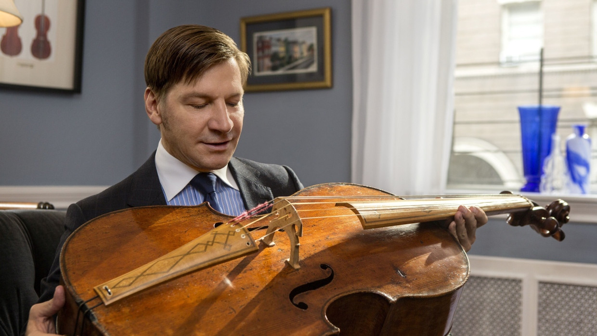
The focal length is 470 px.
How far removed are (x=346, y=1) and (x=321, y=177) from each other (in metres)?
0.96

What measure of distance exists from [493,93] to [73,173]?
2.15 m

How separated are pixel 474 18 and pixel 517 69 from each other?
34cm

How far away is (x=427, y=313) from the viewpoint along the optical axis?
2.84 ft

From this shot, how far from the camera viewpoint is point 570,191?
216cm

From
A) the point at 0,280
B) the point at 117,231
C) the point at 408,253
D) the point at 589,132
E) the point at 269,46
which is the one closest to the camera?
the point at 117,231

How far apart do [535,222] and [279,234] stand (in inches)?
32.1

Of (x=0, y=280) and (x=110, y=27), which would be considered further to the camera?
(x=110, y=27)

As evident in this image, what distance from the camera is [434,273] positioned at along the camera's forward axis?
0.92 m

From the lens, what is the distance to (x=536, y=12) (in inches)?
91.5

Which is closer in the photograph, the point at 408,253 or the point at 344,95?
the point at 408,253

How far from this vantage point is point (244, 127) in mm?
2754

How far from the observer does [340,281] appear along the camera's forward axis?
81 cm

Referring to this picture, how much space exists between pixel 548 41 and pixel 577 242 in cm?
98

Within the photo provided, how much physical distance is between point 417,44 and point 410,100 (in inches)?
10.9

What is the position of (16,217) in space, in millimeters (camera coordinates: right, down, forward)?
(-768, 136, 1282)

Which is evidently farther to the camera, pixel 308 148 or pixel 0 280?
pixel 308 148

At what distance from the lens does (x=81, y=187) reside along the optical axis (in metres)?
2.33

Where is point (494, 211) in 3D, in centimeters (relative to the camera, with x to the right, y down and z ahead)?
(51, 11, 122)

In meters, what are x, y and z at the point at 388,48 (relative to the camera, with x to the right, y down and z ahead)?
(0.45, -0.60, 2.37)

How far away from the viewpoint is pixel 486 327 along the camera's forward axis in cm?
218

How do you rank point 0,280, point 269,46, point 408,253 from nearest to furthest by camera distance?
point 408,253 → point 0,280 → point 269,46

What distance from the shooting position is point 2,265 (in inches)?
46.8
